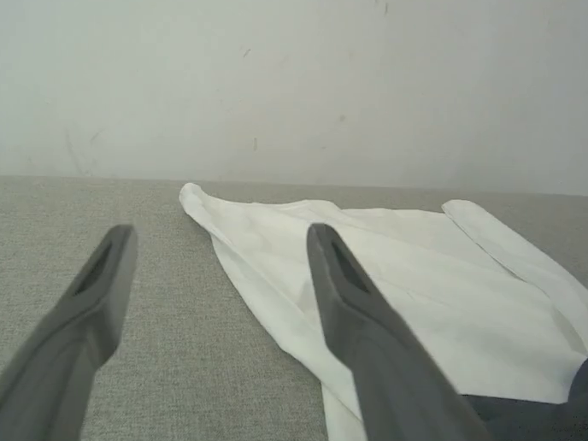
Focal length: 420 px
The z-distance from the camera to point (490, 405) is 9 in.
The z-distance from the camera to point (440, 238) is 16 in.
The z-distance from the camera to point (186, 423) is 8 in.
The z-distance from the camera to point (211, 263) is 12 in.
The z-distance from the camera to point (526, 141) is 29 in.
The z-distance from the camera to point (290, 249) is 13 in.
